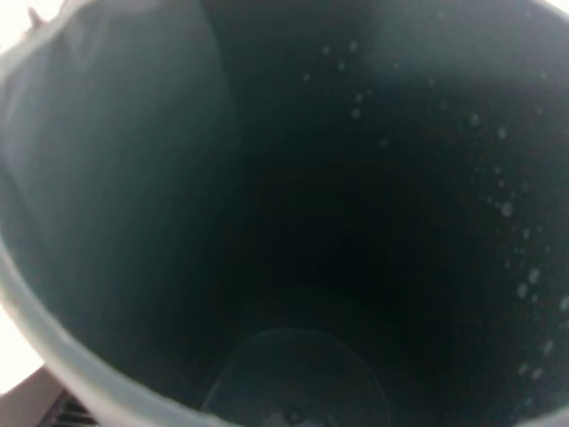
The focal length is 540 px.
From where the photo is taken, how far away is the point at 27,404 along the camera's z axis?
3.10 inches
